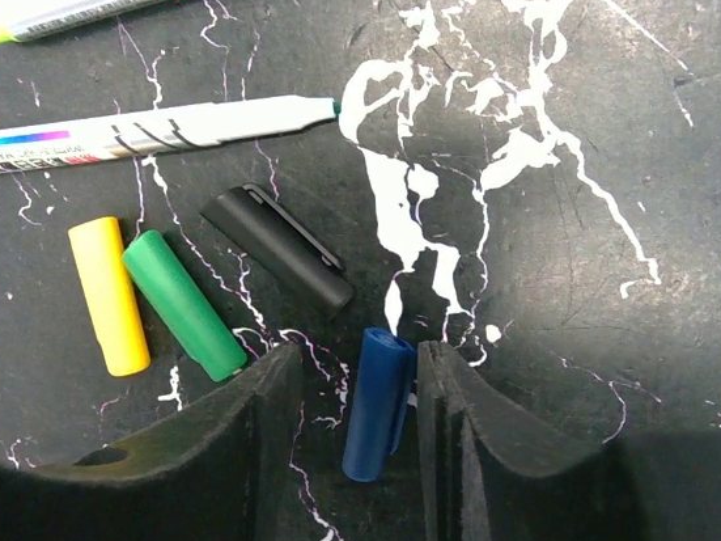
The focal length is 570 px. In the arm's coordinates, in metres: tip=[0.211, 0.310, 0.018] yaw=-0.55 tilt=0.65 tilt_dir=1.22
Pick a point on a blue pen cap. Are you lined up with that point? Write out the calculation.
Blue pen cap: pixel (386, 364)
Going straight down, the gripper lands at: (357, 354)
Error right in the image ≈ 0.008 m
Error up in the image ≈ -0.001 m
Image right, in the arm's axes = (cos(yaw), sin(yaw)) = (cos(-0.55), sin(-0.55)) = (0.853, -0.523)
Image up, in the arm's axes = (-sin(yaw), cos(yaw)) = (0.523, 0.853)
Move = error right × image right + error up × image up = 0.008 × (0.853, -0.523) + (-0.001) × (0.523, 0.853) = (0.006, -0.005) m
Goal = tip + move = (0.211, 0.310) + (0.006, -0.005) = (0.217, 0.305) m
Length of the move = √(0.006² + (-0.005)²) = 0.008 m
Lined up (within 0.02 m)? 0.008 < 0.02, so yes
